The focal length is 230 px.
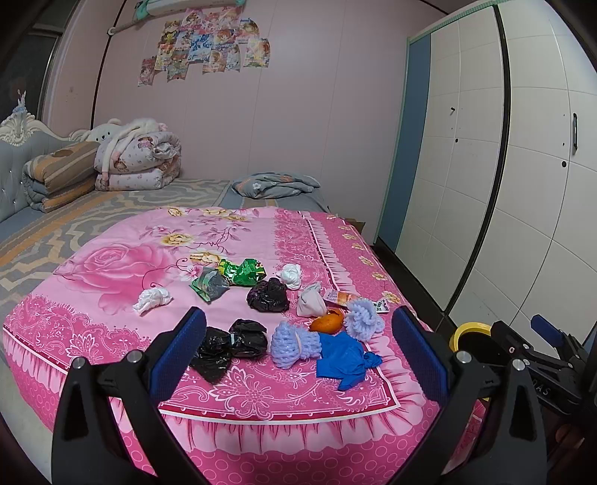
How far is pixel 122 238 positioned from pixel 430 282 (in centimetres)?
153.4

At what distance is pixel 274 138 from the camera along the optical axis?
1689mm

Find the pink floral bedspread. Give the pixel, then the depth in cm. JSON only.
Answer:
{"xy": [112, 284], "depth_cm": 35.5}

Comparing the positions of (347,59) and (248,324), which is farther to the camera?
(347,59)

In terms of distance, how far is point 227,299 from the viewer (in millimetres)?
422

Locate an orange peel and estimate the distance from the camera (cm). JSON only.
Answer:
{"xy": [327, 321], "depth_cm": 35.7}

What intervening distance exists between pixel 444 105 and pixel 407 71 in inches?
28.46

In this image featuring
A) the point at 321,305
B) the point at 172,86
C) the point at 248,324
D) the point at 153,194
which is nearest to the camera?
the point at 248,324

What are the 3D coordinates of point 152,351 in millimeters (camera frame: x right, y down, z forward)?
(-56, 41, 66)

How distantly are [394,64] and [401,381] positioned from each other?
220.5 cm

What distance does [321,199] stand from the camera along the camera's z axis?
4.746ft

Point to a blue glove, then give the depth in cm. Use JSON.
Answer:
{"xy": [344, 360], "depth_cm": 27.9}

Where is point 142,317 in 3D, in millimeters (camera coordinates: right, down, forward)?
(-272, 130, 313)

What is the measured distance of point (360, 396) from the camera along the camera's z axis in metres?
0.238

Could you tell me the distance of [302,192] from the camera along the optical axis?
1.545 m

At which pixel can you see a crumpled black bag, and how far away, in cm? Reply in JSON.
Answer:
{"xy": [227, 344], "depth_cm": 27.0}

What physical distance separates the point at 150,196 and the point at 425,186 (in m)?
1.768

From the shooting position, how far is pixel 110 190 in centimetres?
117.8

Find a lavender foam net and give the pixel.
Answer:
(290, 344)

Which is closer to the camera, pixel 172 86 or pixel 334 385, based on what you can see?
pixel 334 385

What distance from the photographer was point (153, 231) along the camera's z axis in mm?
618

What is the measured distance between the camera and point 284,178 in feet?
4.737
